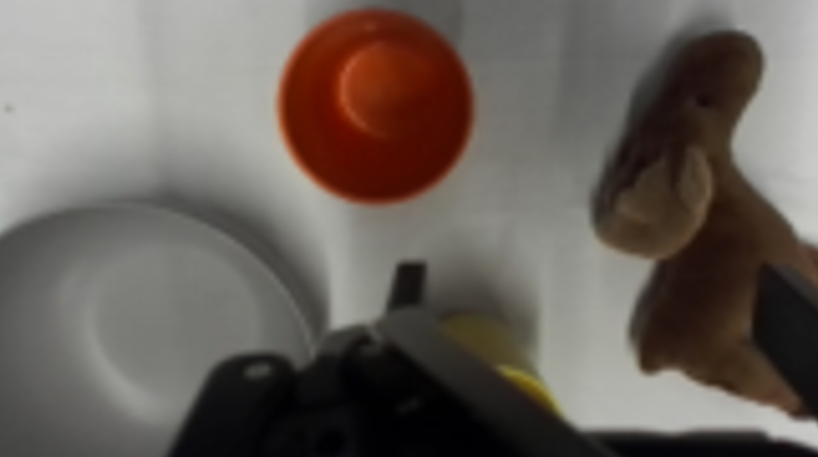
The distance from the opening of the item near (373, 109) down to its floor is 2.7 in.
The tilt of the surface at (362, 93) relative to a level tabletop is 1 deg.
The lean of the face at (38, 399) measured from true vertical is 28 deg.
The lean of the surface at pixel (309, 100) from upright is 9 deg.
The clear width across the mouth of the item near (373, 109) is 2.9 in.
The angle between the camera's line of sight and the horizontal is 73 deg.
